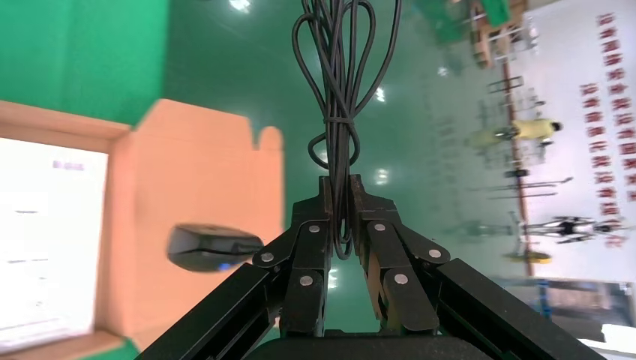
point (97, 115) distance from point (244, 101) (m) = 0.25
est. distance point (619, 129) to point (596, 91) (m) = 0.46
point (244, 101) z-depth (m) = 0.60
less depth (point (557, 145) vs point (97, 115)) = point (97, 115)
